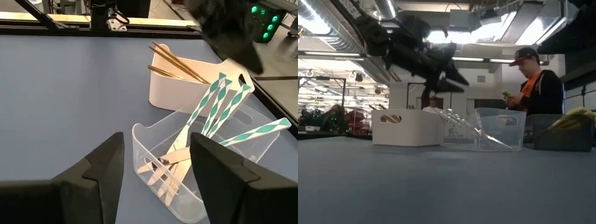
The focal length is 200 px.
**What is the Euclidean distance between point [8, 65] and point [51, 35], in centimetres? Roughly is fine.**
about 19 centimetres

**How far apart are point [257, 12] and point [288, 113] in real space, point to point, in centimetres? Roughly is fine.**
about 329 centimetres

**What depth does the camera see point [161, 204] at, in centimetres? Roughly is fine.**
about 28 centimetres

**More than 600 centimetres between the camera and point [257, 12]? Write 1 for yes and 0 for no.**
0

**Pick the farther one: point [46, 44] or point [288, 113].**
point [46, 44]

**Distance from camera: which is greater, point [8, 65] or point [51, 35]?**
point [51, 35]

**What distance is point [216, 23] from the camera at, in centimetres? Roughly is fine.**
about 25 centimetres

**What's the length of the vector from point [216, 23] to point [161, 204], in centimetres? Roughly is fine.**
about 25 centimetres

